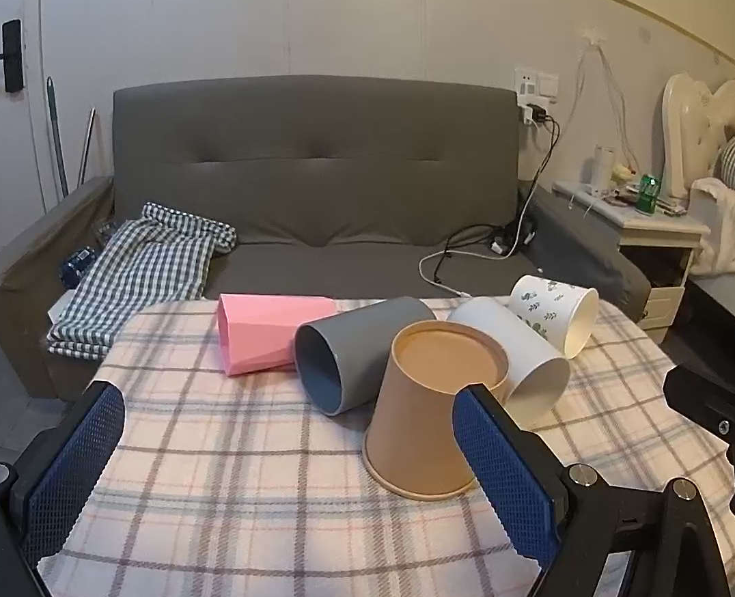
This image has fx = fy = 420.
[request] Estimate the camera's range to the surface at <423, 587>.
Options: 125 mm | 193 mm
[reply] 193 mm
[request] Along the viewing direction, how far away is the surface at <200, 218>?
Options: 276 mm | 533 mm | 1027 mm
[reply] 1027 mm
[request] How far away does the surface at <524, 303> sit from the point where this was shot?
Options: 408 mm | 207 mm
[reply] 408 mm
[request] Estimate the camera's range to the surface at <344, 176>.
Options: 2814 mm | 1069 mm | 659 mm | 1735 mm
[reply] 1069 mm
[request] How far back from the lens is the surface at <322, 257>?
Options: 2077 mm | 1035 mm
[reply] 1035 mm
